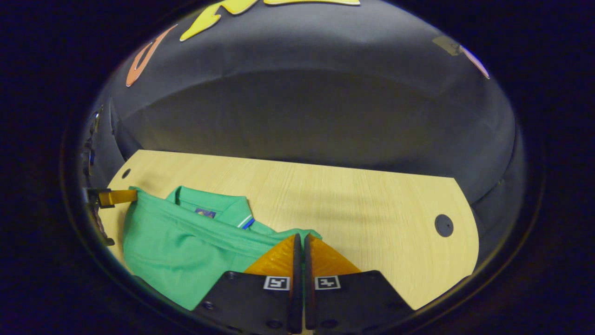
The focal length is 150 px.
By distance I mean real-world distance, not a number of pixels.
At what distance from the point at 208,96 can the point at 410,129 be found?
0.354 m

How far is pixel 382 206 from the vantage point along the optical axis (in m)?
0.201

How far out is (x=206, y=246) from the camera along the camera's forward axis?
0.458 ft

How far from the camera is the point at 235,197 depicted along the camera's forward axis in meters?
0.205

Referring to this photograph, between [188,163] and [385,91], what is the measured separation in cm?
42.4

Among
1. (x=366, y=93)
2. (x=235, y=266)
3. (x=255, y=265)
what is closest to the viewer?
(x=255, y=265)

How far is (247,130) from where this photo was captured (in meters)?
0.249

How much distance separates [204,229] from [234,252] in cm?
5.6

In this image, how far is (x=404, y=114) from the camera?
176 millimetres

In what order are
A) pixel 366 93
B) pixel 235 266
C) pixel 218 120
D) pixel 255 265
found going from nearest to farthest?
pixel 255 265
pixel 235 266
pixel 366 93
pixel 218 120

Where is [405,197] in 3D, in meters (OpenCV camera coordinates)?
(0.190, 0.052, 0.212)

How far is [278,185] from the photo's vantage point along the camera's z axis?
0.241 metres

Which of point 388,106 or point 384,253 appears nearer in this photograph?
point 384,253

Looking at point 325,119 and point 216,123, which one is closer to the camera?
point 325,119

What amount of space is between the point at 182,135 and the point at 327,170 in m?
0.349

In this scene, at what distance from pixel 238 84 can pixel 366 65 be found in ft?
0.612

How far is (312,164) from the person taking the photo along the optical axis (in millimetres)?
285

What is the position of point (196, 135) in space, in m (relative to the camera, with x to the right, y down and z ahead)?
(-0.228, -0.092, 0.269)

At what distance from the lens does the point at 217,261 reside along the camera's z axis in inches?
4.99

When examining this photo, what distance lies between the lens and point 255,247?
14.6 centimetres

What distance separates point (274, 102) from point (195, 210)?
0.225 metres

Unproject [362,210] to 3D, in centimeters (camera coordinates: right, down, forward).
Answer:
(9.4, 6.4, 19.9)

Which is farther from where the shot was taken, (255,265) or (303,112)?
(303,112)
